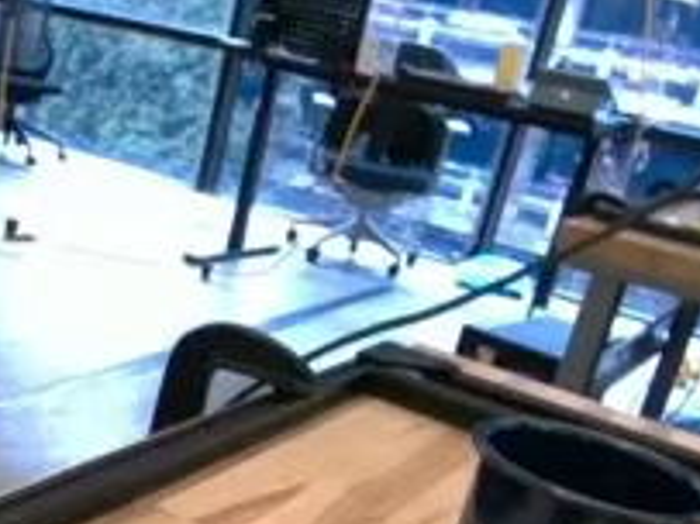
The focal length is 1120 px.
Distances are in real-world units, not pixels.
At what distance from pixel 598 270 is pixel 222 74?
3.541 m

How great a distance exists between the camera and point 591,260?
2.111 meters

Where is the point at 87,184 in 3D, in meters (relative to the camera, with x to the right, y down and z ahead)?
(-1.289, -0.393, 5.489)

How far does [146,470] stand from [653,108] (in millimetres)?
4382

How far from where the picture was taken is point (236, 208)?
16.853 ft

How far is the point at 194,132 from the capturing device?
17.943ft

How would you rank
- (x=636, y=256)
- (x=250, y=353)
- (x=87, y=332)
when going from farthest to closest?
(x=87, y=332) > (x=636, y=256) > (x=250, y=353)

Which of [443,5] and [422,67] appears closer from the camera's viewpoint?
[422,67]

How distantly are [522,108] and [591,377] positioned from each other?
1.762 metres

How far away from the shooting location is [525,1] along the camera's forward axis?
4.876 m

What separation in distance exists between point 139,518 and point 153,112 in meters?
5.118

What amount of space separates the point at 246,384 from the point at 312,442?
0.072m

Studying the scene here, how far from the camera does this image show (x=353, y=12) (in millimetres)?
3946

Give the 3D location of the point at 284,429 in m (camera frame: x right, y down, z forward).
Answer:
(-0.043, 0.107, 0.724)

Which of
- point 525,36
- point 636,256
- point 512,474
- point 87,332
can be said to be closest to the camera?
point 512,474

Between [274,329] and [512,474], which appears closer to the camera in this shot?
[512,474]

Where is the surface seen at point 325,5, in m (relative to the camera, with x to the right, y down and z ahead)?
(-0.106, -0.849, 3.962)

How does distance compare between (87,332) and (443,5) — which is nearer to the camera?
(87,332)

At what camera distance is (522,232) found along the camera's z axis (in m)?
5.112

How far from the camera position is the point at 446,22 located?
16.299ft

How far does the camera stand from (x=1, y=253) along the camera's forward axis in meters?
4.201

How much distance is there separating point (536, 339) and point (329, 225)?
260.2cm

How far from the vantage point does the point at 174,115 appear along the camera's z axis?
548.5 cm
